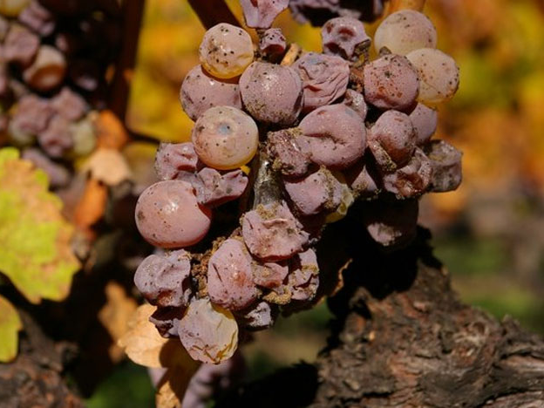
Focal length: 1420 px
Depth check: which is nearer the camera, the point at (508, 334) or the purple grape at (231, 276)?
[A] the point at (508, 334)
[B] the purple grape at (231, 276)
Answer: [B]
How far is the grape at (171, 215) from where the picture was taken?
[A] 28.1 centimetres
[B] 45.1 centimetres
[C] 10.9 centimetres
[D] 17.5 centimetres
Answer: [A]
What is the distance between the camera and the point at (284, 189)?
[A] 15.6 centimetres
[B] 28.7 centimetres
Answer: [B]
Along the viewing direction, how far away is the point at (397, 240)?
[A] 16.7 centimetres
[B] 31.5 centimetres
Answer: [B]
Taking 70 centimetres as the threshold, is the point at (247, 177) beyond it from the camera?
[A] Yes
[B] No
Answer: [B]
